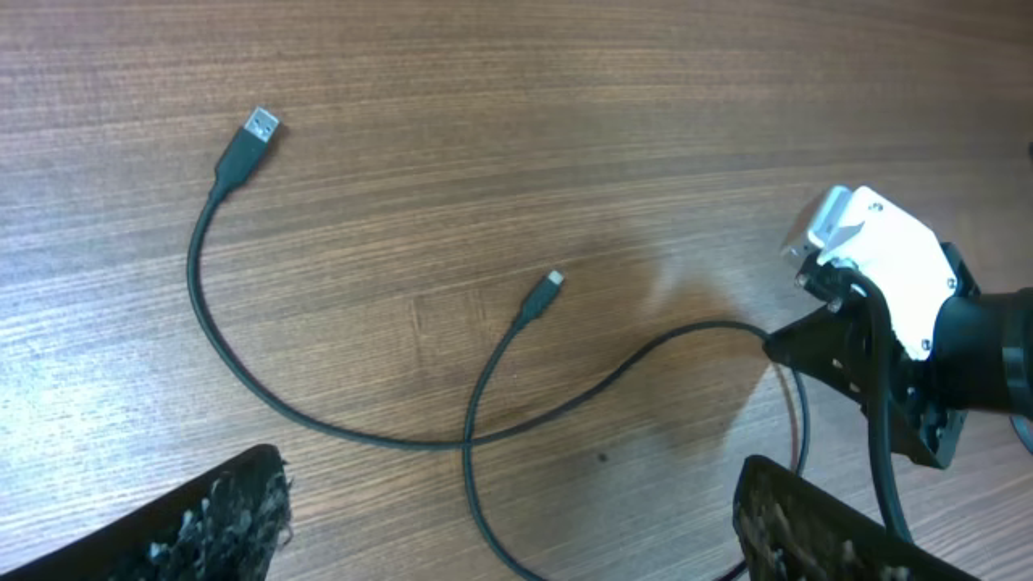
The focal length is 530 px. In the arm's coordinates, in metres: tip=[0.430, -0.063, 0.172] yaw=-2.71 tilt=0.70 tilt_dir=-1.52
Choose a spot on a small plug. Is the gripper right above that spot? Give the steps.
Small plug: pixel (552, 281)
Where the gripper would land: (406, 420)
Error right in the image: about 0.078 m
Error up in the image: about 0.076 m
Image right, in the arm's axes = (cos(yaw), sin(yaw)) = (cos(-2.71), sin(-2.71)) = (-0.908, -0.418)
Image up, in the arm's axes = (-sin(yaw), cos(yaw)) = (0.418, -0.908)
Move = error right * image right + error up * image up = 0.078 * (-0.908, -0.418) + 0.076 * (0.418, -0.908) = (-0.039, -0.102) m
Goal = tip + move = (0.430, -0.063) + (-0.039, -0.102) = (0.391, -0.165) m
Length of the move = sqrt((-0.039)^2 + (-0.102)^2) = 0.109 m
Lined up (within 0.02 m)? 0.109 >= 0.02, so no
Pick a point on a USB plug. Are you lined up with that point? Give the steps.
USB plug: pixel (260, 129)
Where the gripper would land: (406, 420)
Error right in the image: about -0.079 m
Error up in the image: about 0.141 m
Image right, in the arm's axes = (cos(yaw), sin(yaw)) = (cos(-2.71), sin(-2.71)) = (-0.908, -0.418)
Image up, in the arm's axes = (-sin(yaw), cos(yaw)) = (0.418, -0.908)
Move = error right * image right + error up * image up = -0.079 * (-0.908, -0.418) + 0.141 * (0.418, -0.908) = (0.131, -0.095) m
Goal = tip + move = (0.430, -0.063) + (0.131, -0.095) = (0.561, -0.158) m
Length of the move = sqrt(0.131^2 + (-0.095)^2) = 0.162 m
Lined up (within 0.02 m)? 0.162 >= 0.02, so no
